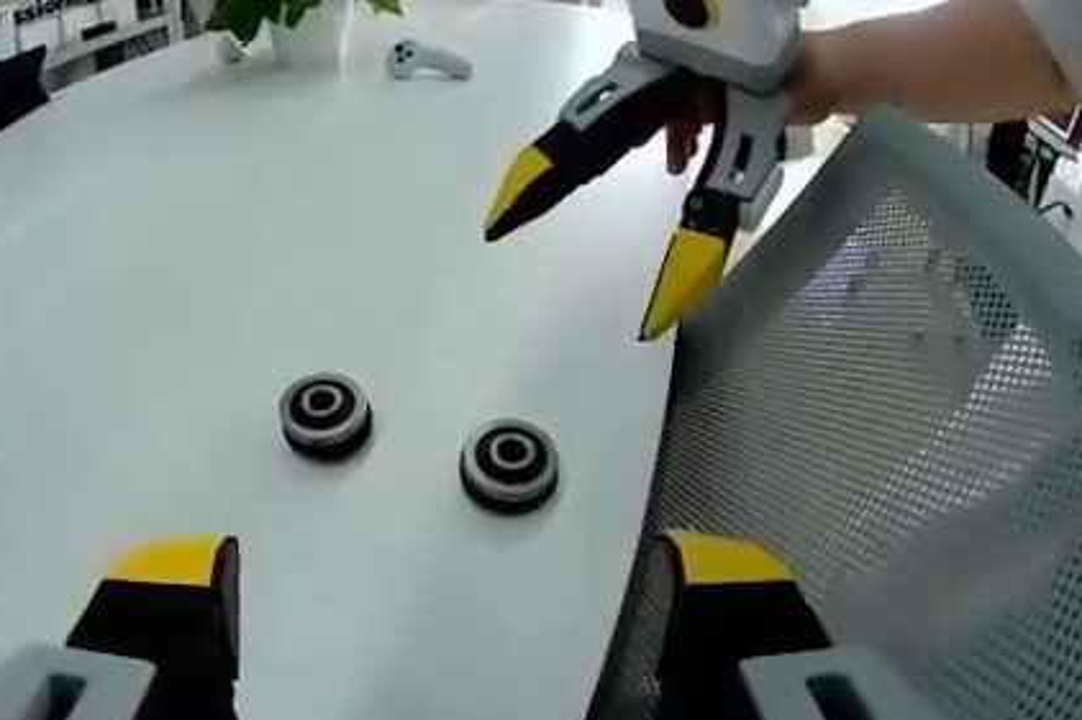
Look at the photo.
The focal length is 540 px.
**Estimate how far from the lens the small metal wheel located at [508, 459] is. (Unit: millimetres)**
227 millimetres from the camera.

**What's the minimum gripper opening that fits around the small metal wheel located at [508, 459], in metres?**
It's about 0.043 metres across.

